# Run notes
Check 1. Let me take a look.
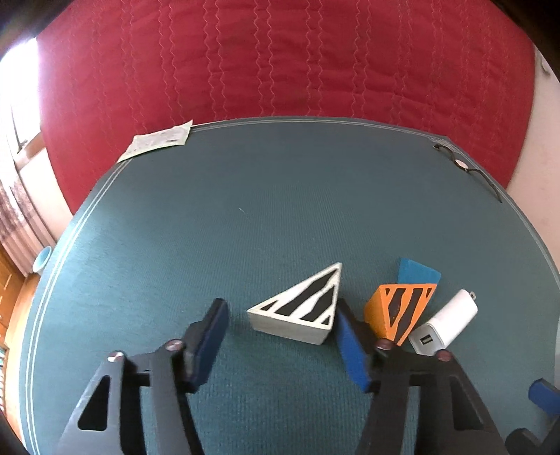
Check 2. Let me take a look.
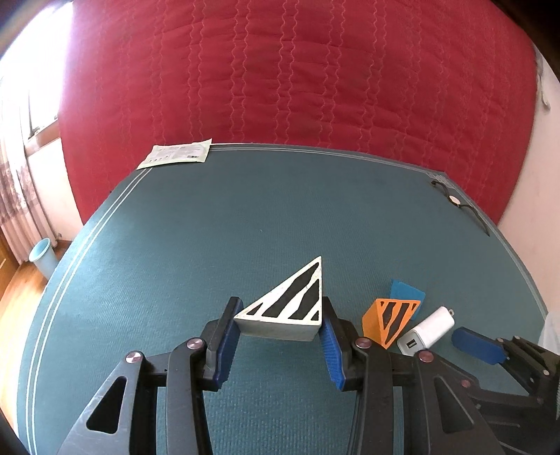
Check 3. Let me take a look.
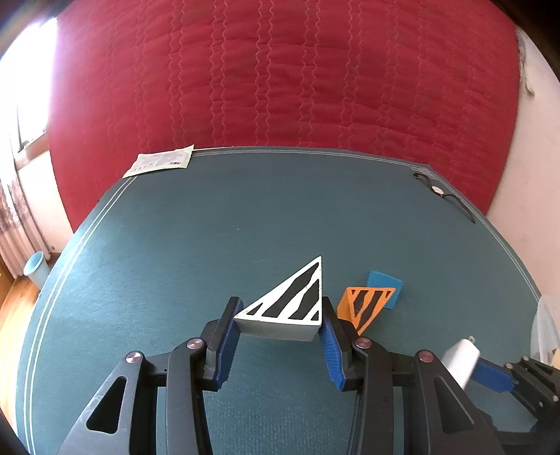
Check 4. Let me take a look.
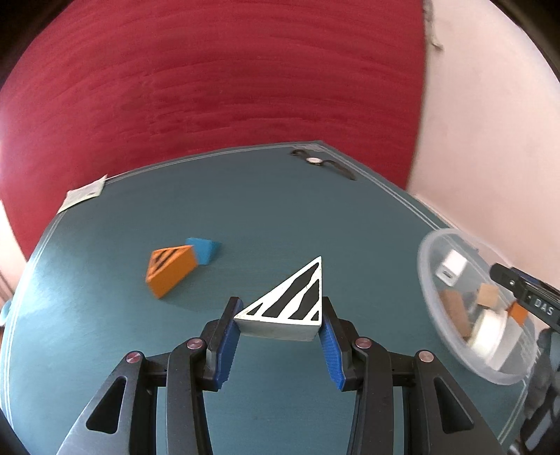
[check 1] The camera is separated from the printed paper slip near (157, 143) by 31 centimeters.
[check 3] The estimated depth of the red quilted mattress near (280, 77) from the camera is 37 centimeters.
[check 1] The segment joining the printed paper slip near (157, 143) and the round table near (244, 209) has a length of 27 centimeters.
